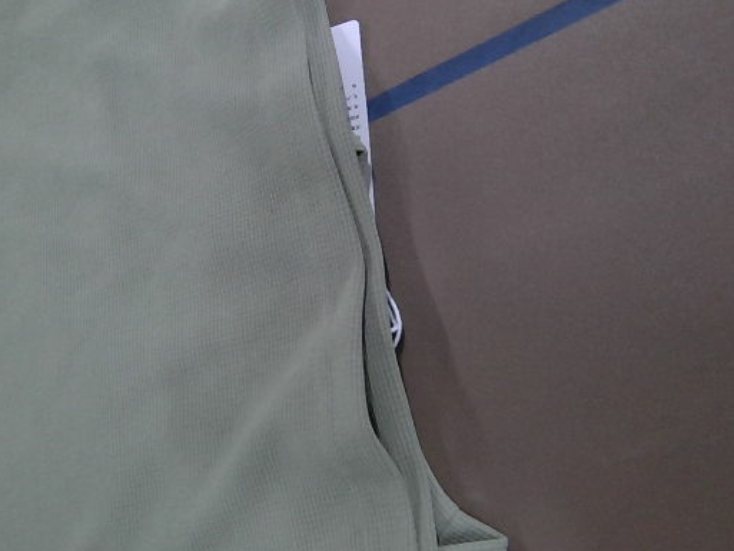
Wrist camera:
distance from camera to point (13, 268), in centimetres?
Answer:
33.9 cm
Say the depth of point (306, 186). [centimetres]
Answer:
28.2 cm
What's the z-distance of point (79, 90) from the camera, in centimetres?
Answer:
34.3 cm
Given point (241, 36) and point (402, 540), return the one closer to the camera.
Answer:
Point (402, 540)
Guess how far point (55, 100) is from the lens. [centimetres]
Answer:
34.9 cm
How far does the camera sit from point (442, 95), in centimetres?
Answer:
27.1 cm
